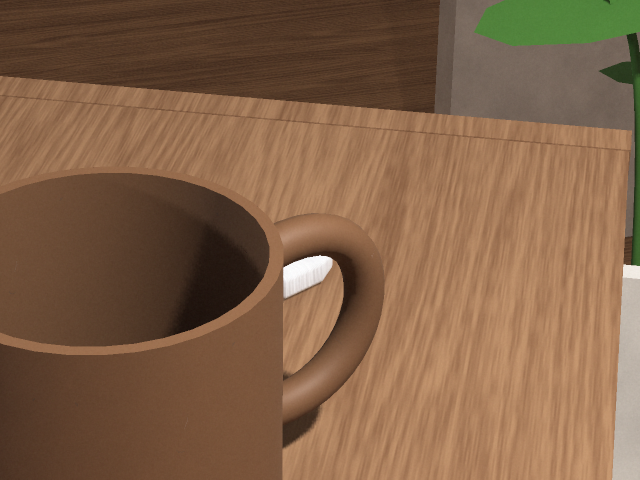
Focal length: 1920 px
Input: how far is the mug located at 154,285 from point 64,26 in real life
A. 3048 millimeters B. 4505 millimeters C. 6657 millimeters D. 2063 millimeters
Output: A
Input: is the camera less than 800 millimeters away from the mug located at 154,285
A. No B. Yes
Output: B
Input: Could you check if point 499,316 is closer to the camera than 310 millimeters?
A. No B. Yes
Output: A
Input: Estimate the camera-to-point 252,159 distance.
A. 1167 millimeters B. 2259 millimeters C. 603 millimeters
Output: C
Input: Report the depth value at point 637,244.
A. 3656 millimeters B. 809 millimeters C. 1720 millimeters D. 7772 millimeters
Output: B
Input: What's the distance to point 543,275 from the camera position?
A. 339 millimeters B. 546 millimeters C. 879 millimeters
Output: B
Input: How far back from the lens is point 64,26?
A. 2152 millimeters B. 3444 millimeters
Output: B
